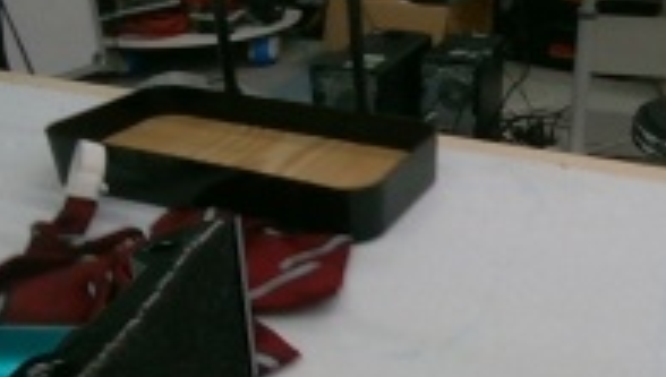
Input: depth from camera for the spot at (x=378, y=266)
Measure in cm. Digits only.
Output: 33.4
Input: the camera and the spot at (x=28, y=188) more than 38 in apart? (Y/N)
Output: N
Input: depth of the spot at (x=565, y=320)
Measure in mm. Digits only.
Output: 284
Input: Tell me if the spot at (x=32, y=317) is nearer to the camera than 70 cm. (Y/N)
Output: Y
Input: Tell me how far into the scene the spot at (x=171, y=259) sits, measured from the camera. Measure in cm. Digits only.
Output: 8.5
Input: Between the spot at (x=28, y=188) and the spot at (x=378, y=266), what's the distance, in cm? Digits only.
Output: 21.0
